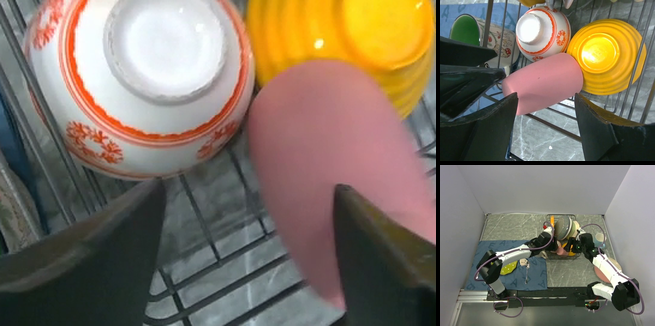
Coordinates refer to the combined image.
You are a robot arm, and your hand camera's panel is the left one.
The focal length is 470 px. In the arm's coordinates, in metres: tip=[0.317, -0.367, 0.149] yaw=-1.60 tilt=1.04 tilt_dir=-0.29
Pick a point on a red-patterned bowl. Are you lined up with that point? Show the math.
Red-patterned bowl: pixel (141, 70)
Spot straight below the gripper: (164, 188)
Error right in the image ≈ -0.028 m
Error up in the image ≈ 0.047 m
Image right, in the arm's axes = (cos(yaw), sin(yaw)) = (cos(-1.60), sin(-1.60)) = (-0.029, -1.000)
Image up, in the arm's axes = (-sin(yaw), cos(yaw)) = (1.000, -0.029)
Move = error right × image right + error up × image up = -0.028 × (-0.029, -1.000) + 0.047 × (1.000, -0.029) = (0.048, 0.027) m
Target = tip + move = (0.317, -0.367) + (0.048, 0.027) = (0.365, -0.340) m
Distance to move = √(0.048² + 0.027²) = 0.055 m
Lined up (within 0.02 m)? 0.055 ≥ 0.02, so no
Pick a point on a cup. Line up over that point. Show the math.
Cup: pixel (333, 170)
Spot straight below the gripper: (164, 188)
Error right in the image ≈ 0.040 m
Error up in the image ≈ 0.009 m
Image right, in the arm's axes = (cos(yaw), sin(yaw)) = (cos(-1.60), sin(-1.60)) = (-0.029, -1.000)
Image up, in the arm's axes = (-sin(yaw), cos(yaw)) = (1.000, -0.029)
Move = error right × image right + error up × image up = 0.040 × (-0.029, -1.000) + 0.009 × (1.000, -0.029) = (0.008, -0.040) m
Target = tip + move = (0.317, -0.367) + (0.008, -0.040) = (0.325, -0.407) m
Distance to move = √(0.008² + (-0.040)²) = 0.041 m
Already lined up (within 0.02 m)? 0.041 ≥ 0.02, so no
